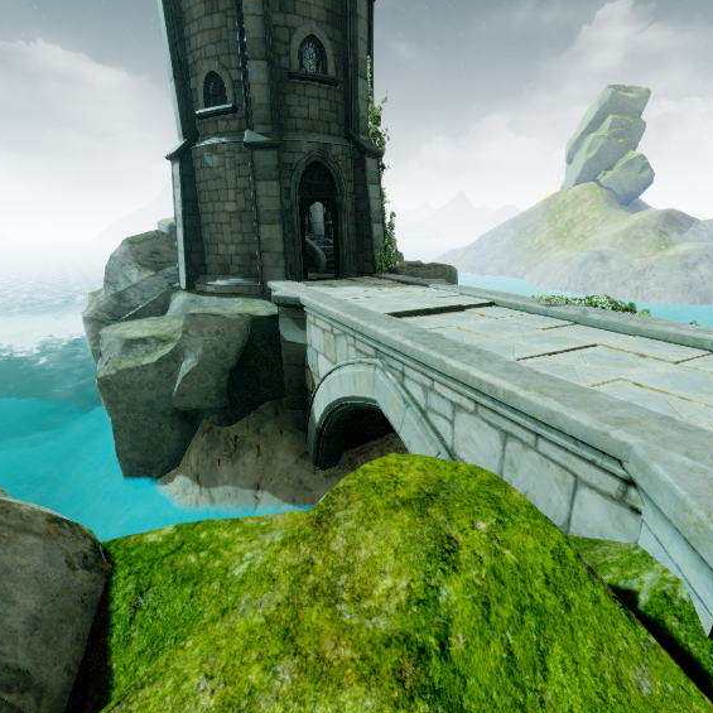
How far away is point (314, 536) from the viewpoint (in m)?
2.29

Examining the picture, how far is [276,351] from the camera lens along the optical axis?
35.3 ft

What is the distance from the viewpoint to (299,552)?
220 cm

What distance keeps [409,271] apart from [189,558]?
11.4m

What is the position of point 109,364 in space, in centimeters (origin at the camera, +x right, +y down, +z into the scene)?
(-680, 23, 1126)

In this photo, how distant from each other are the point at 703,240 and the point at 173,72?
1965 inches

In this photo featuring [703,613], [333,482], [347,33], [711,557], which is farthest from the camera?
[347,33]

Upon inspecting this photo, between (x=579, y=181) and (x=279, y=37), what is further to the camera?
(x=579, y=181)

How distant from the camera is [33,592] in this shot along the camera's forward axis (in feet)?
7.71

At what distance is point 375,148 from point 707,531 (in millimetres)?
13681

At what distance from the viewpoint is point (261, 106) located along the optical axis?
1162 cm

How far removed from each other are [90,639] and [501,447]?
360cm

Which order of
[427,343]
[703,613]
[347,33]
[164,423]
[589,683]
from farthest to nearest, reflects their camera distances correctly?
[347,33], [164,423], [427,343], [703,613], [589,683]

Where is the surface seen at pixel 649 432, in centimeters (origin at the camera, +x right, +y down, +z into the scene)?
(208, 54, 280)

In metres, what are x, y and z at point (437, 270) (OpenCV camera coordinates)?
(2.71, -2.84, 13.58)

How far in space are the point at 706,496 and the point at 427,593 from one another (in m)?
1.64

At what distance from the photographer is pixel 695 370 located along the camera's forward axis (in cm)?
456

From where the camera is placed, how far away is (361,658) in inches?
62.9

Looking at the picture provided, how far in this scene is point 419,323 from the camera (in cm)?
721

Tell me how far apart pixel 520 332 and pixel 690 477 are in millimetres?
4323

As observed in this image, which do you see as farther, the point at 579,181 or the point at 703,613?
the point at 579,181

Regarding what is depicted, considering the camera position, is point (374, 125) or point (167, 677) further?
point (374, 125)

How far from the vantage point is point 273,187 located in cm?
1200
